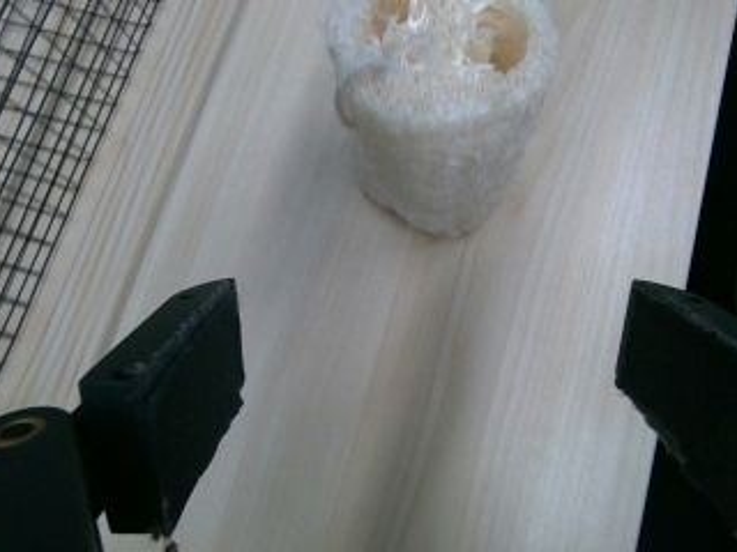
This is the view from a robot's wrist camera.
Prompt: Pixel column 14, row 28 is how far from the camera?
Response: roughly 0.231 m

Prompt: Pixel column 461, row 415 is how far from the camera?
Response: roughly 0.183 m

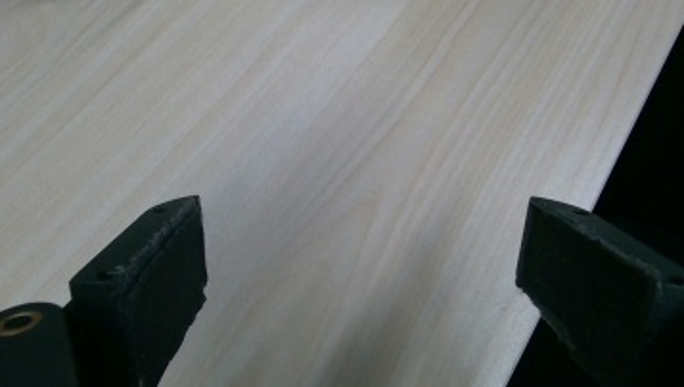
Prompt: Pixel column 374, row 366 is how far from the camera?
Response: roughly 0.135 m

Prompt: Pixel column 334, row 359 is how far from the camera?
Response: roughly 0.136 m

